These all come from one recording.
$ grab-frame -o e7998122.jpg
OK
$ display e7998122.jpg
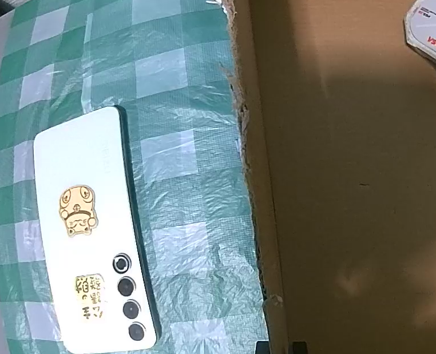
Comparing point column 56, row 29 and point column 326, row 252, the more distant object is point column 56, row 29.
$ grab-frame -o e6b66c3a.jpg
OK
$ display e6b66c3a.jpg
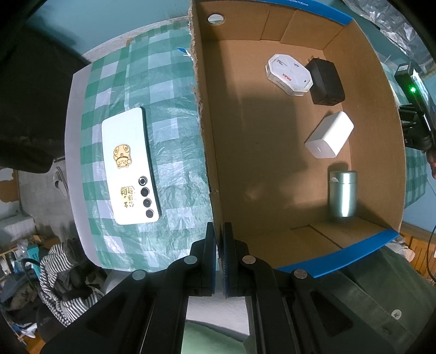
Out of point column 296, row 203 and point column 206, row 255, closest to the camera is point column 206, row 255.
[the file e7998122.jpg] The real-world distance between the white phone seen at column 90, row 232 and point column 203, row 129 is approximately 9.8 cm.
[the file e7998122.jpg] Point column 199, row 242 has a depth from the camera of 21.0 cm.
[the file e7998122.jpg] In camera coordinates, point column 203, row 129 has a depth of 21.9 cm.
